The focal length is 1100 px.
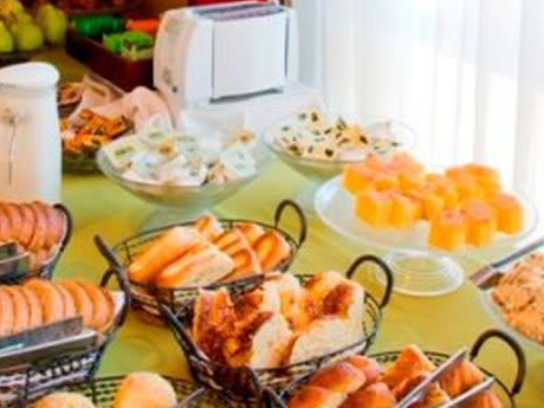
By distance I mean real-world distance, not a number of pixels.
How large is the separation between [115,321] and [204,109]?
0.73 metres

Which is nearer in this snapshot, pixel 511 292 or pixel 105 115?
pixel 511 292

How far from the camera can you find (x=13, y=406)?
0.98 metres

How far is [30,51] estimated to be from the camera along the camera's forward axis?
2.13 metres

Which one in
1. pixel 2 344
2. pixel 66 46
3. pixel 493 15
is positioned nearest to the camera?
pixel 2 344

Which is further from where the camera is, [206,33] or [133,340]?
[206,33]

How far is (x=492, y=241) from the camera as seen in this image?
1.23 meters

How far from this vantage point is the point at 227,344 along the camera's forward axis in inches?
40.4

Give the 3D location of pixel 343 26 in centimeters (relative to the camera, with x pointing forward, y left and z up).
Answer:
(200, -13, 32)

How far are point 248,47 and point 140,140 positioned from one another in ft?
1.12

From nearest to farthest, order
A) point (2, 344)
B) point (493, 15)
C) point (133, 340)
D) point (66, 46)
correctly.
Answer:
point (2, 344), point (133, 340), point (493, 15), point (66, 46)

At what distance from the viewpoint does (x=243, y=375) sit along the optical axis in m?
1.02

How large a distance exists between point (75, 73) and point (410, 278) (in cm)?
108

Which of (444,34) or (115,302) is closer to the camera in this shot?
(115,302)

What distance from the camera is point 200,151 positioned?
1462 millimetres

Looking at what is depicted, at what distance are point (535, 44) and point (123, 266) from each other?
690 millimetres

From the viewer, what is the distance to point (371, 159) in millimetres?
1417

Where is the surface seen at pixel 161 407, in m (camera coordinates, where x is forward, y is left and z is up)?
(0.92, 0.09, -0.17)

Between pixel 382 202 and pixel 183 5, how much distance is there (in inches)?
52.1

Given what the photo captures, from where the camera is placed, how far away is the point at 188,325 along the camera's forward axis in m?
1.14

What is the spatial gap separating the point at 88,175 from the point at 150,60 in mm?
340

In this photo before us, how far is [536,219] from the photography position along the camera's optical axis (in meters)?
1.27

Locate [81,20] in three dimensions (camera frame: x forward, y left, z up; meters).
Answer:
(2.14, 0.38, 0.36)
